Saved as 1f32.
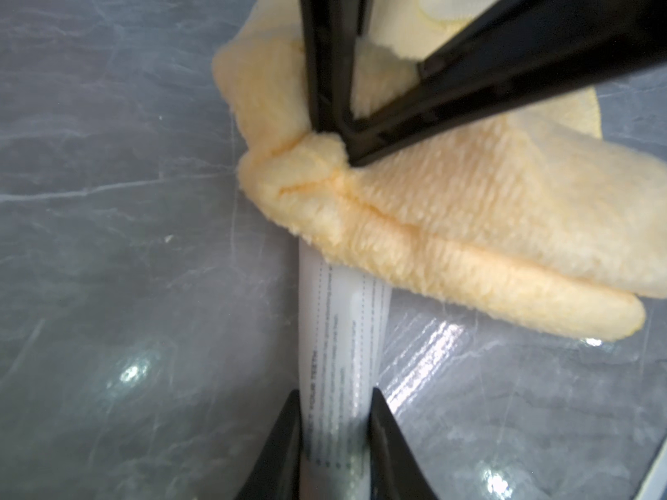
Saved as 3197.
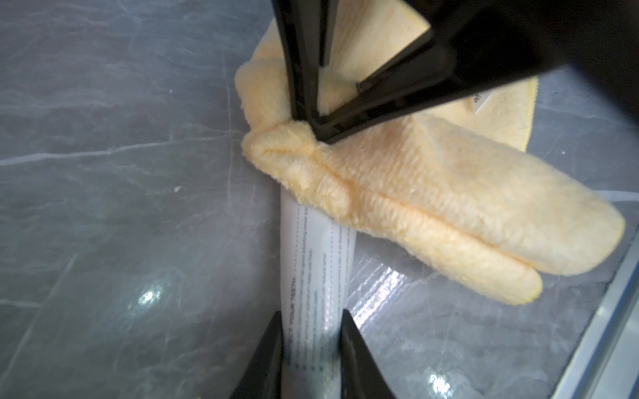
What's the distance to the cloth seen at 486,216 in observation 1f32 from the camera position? 0.064 metres.
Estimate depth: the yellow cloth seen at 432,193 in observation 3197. 0.076 metres.
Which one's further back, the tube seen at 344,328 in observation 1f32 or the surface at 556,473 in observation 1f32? The surface at 556,473 in observation 1f32.
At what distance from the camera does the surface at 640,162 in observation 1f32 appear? 0.074 metres.
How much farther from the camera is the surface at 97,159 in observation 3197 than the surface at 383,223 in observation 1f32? 0.026 metres.
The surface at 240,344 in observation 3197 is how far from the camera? 0.098 metres.
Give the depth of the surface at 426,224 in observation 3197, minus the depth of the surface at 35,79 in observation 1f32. -0.029 metres.
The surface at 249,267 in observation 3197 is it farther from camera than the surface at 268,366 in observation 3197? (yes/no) Yes.
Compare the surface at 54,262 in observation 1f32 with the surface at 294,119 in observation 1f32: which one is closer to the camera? The surface at 294,119 in observation 1f32.
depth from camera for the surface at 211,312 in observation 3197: 0.098 metres.
